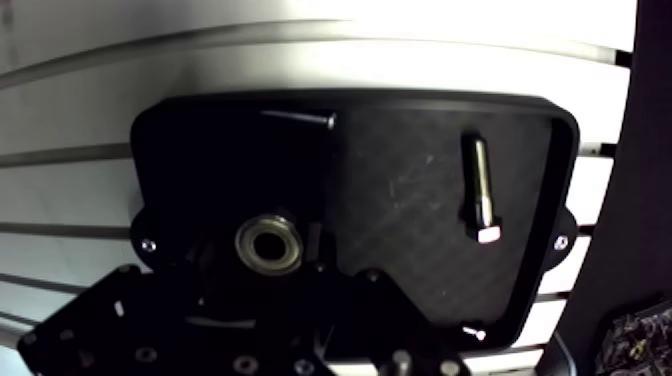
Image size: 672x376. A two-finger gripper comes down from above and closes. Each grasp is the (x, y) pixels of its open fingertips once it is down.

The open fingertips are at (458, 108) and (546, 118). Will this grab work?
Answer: No

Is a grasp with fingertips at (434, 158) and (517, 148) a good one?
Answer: Yes

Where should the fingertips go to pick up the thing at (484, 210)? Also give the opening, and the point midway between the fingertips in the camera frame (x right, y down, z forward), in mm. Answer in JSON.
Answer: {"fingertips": [[448, 207], [514, 200]], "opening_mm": 34, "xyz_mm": [71, 3, 172]}

